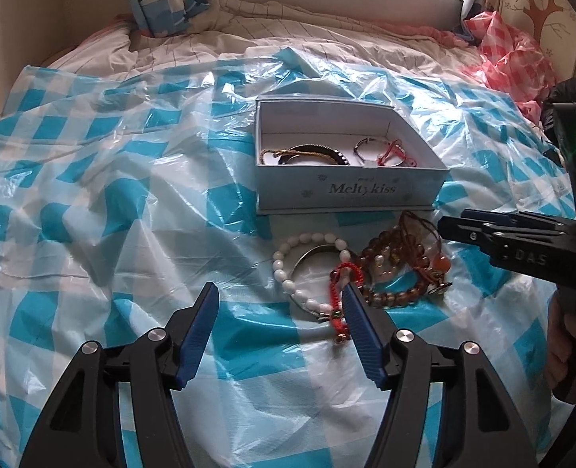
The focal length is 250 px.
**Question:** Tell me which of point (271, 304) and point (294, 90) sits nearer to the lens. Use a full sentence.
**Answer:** For point (271, 304) versus point (294, 90), closer to the camera is point (271, 304).

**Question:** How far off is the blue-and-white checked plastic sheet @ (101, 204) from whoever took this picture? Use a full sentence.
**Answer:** The distance between the lens and the blue-and-white checked plastic sheet @ (101, 204) is 18.1 centimetres.

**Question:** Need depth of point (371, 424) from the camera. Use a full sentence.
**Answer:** From the lens, point (371, 424) is about 10.5 centimetres away.

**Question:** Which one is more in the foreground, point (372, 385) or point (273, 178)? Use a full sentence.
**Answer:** Between point (372, 385) and point (273, 178), the lens is nearest to point (372, 385).

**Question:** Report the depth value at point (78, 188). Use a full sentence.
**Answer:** The camera sees point (78, 188) at a depth of 20.3 centimetres.

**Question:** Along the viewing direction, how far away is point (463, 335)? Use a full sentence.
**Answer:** Point (463, 335) lies at roughly 14.2 centimetres from the camera.

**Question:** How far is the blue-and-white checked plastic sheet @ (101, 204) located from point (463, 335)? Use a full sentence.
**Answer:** Point (463, 335) lies at a distance from the blue-and-white checked plastic sheet @ (101, 204) of about 33.1 centimetres.

